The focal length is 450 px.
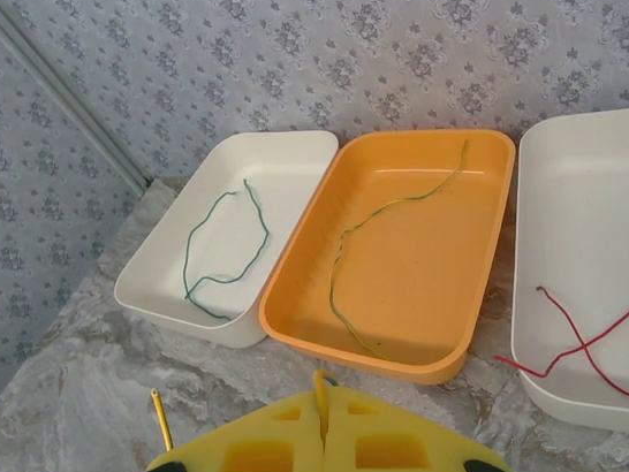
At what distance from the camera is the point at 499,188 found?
1.952 ft

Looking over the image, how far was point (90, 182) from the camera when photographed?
3.003 feet

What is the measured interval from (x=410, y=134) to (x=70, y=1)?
0.561m

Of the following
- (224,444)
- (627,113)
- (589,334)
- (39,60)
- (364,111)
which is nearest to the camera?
(224,444)

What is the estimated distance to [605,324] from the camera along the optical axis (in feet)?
1.461

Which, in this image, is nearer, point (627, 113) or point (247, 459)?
point (247, 459)

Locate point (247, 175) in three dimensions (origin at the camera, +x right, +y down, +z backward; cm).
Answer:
(-12.5, -11.2, -83.9)

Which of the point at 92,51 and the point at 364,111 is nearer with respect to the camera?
the point at 364,111

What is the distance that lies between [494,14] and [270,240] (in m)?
0.426

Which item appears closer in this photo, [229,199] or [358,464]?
[358,464]

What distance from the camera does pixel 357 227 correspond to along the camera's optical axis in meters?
0.655

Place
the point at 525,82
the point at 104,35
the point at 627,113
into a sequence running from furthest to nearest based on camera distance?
the point at 104,35
the point at 525,82
the point at 627,113

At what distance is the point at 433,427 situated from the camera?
0.073 meters

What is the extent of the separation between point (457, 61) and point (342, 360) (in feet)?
1.302

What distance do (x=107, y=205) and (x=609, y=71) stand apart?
903mm

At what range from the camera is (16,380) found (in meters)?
0.718

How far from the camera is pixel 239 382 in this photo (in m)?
0.564

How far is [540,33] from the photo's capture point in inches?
20.12

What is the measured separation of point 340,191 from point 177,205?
272mm

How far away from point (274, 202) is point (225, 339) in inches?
10.93

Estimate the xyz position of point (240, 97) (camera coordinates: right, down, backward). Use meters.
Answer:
(-0.121, -0.227, -0.737)

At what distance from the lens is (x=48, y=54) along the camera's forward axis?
0.804 m

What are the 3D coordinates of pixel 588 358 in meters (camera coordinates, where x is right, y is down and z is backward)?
(0.266, 0.119, -0.430)
